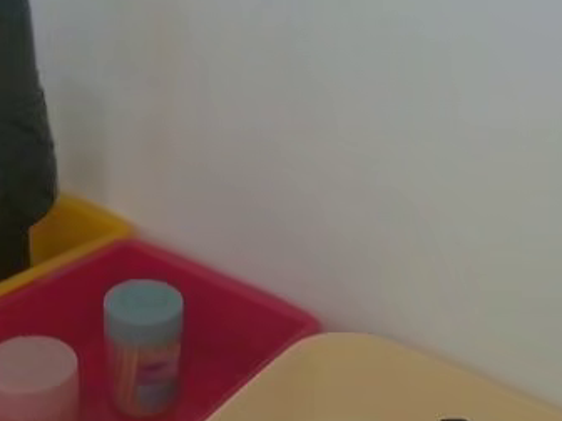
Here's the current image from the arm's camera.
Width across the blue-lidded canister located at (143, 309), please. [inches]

About 1.7 inches

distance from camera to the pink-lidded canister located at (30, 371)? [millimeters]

About 341 millimeters

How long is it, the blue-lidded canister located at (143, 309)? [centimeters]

About 8.8 centimeters

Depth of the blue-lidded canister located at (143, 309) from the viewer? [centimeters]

About 40.0 centimeters

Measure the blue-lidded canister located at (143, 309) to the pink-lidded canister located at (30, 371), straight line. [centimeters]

About 8.2 centimeters

